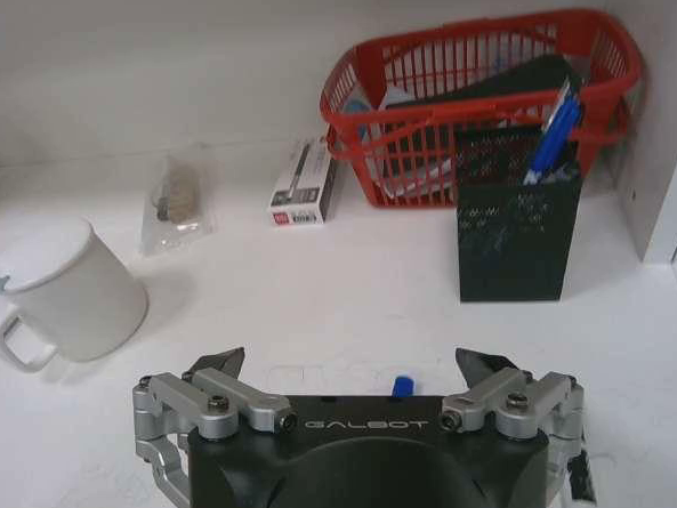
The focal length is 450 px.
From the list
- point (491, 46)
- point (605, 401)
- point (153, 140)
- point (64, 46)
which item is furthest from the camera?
point (153, 140)

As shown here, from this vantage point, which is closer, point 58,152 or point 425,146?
point 425,146

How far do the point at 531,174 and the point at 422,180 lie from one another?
122 mm

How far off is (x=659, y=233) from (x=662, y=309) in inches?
2.14

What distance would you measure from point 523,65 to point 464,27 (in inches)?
2.82

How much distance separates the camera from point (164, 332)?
1.289 feet

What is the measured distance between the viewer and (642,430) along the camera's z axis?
0.845 ft

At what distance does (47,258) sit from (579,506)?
391 millimetres

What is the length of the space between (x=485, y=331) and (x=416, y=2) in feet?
1.128

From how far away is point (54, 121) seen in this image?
0.673m

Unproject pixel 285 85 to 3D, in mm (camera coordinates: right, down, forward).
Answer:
(-65, -210, 552)

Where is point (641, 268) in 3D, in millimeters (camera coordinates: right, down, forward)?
(227, 11, 336)

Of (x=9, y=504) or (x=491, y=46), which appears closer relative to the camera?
(x=9, y=504)

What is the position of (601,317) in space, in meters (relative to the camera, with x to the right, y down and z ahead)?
(0.184, 0.045, 0.314)

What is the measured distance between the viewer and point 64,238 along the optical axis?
0.361 meters

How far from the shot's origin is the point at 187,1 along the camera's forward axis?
503 millimetres

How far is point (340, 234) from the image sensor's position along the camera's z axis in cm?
43.9

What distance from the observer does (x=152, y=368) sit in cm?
36.7

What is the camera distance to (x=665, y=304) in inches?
12.25

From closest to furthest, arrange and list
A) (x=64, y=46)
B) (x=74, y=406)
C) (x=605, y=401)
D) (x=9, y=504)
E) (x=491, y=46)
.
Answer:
(x=605, y=401) < (x=9, y=504) < (x=74, y=406) < (x=491, y=46) < (x=64, y=46)

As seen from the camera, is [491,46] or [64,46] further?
[64,46]

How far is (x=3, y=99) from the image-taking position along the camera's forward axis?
662mm

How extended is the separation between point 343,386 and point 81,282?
0.222m
